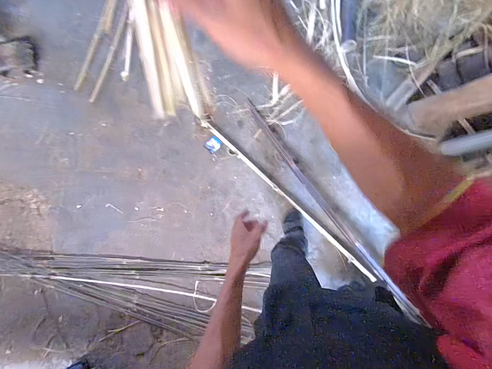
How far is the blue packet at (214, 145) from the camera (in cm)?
124.1
